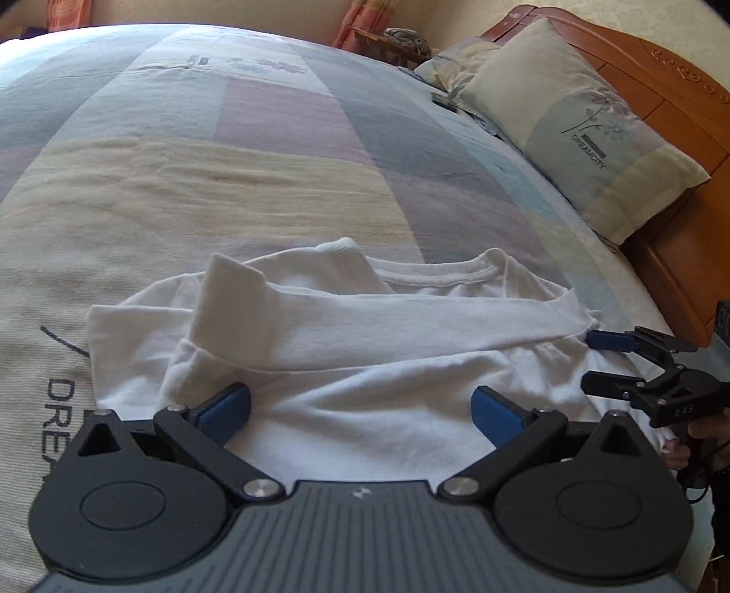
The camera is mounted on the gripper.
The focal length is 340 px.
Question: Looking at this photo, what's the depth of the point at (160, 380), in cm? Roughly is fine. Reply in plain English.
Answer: The range from the camera to the point at (160, 380) is 13 cm.

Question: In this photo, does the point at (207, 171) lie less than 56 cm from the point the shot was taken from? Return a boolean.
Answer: true

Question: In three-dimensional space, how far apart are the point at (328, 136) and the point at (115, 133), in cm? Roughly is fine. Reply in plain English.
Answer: The point at (115, 133) lies at a distance from the point at (328, 136) of about 23 cm.

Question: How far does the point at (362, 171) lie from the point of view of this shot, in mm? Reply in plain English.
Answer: Seen from the camera, the point at (362, 171) lies at a depth of 321 mm.

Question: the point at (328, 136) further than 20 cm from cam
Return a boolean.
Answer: true

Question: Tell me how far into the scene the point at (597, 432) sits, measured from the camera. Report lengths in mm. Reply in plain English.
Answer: Looking through the camera, the point at (597, 432) is about 70 mm away.

